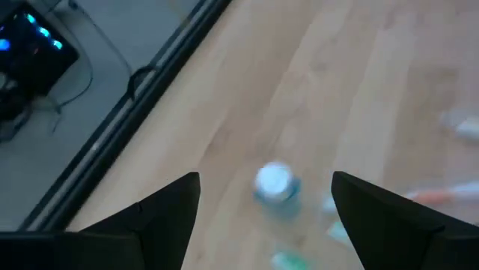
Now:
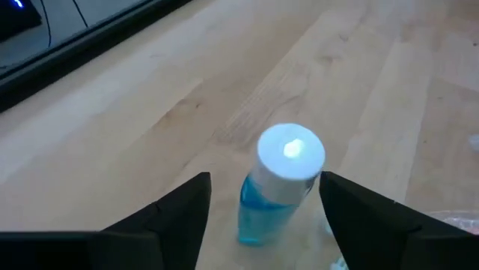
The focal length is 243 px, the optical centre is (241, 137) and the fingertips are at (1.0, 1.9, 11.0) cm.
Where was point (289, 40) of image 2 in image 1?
[287, 54]
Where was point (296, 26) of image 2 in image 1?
[291, 38]
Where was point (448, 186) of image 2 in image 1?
[418, 161]
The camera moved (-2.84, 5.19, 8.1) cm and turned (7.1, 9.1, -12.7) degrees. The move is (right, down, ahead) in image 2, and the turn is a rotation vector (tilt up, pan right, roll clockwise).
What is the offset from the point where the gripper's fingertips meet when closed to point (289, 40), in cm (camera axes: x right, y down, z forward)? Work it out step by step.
In image 1: (287, 54)
Lens distortion: small
With the camera's turn undone = (287, 54) rotated by (-7.1, -9.1, 12.7) degrees = (260, 95)
Shift in y = 95 - 40 = 55 px
Pixels from centre = 95 - 137 = -42 px
Depth = (focal length * move down - pixels from centre * move ahead) / shift = (243 * 5.19 - (-42) * 8.1) / 55 = (1261.17 - (-340.2)) / 55 = 1601.37 / 55 = 29.1 cm
Right of the camera = (x - centre x) * depth / focal length = (289 - 241) * 29.1 / 243 = 5.7 cm
Down from the camera = (y - centre y) * depth / focal length = (40 - 137) * 29.1 / 243 = -11.6 cm
From the fingertips = (right, down, depth) - fingertips = (5.7, -11.6, 29.1) - (1.0, 1.9, 11.0) = (4.7, -13.5, 18.1) cm
Between the fingers? no
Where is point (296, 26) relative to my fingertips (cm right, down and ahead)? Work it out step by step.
In image 1: (291, 38)
Lens distortion: small
With the camera's turn undone = (291, 38) rotated by (-7.1, -9.1, 12.7) degrees = (267, 82)
Shift in y = 82 - 26 = 56 px
Pixels from centre = 82 - 137 = -55 px
Depth = (focal length * move down - pixels from centre * move ahead) / shift = (243 * 5.19 - (-55) * 8.1) / 56 = (1261.17 - (-445.5)) / 56 = 1706.67 / 56 = 30.5 cm
Right of the camera = (x - centre x) * depth / focal length = (296 - 241) * 30.5 / 243 = 6.9 cm
Down from the camera = (y - centre y) * depth / focal length = (26 - 137) * 30.5 / 243 = -13.9 cm
From the fingertips = (right, down, depth) - fingertips = (6.9, -13.9, 30.5) - (1.0, 1.9, 11.0) = (5.9, -15.8, 19.5) cm
Between the fingers? no
